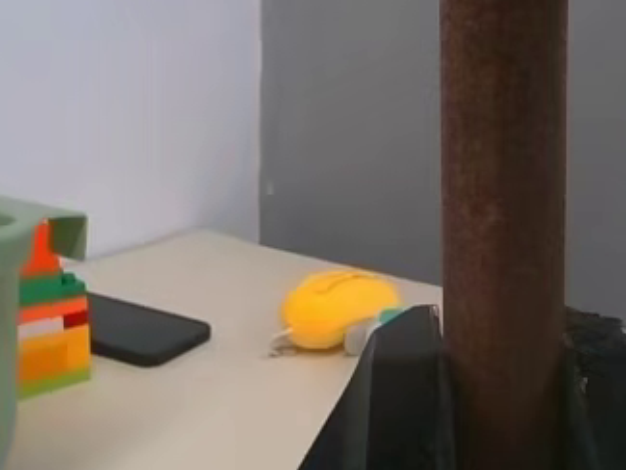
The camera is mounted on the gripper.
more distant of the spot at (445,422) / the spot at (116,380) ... spot at (116,380)
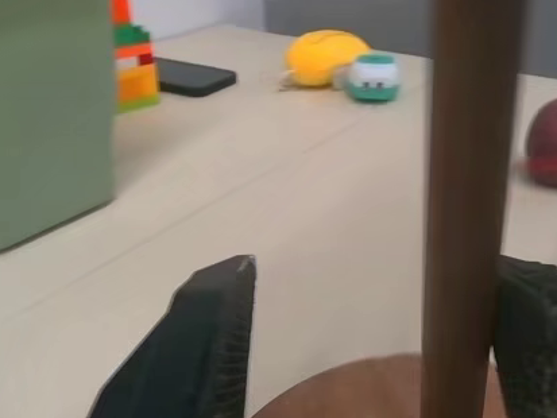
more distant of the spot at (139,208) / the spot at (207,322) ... spot at (139,208)
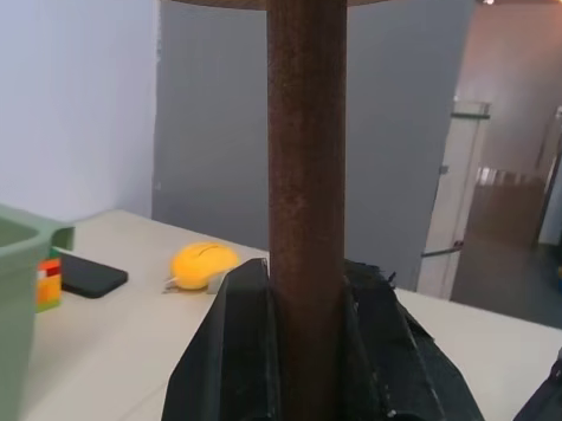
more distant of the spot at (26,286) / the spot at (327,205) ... spot at (26,286)
